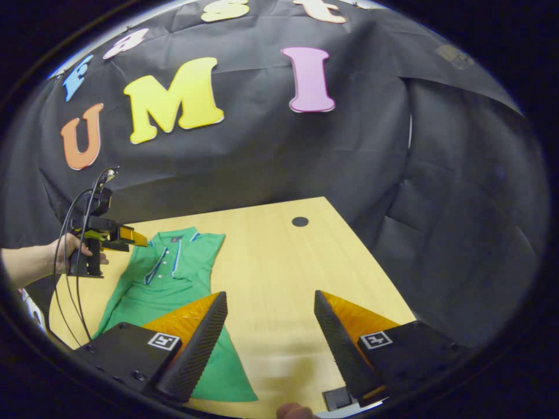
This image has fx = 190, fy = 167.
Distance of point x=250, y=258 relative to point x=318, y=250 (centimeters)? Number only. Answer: 18
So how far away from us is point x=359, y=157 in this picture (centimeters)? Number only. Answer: 65
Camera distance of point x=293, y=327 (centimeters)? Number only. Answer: 29
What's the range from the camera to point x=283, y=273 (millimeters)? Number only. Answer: 418
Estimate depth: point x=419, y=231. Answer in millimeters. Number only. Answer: 650
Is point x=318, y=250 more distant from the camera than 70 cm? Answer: No
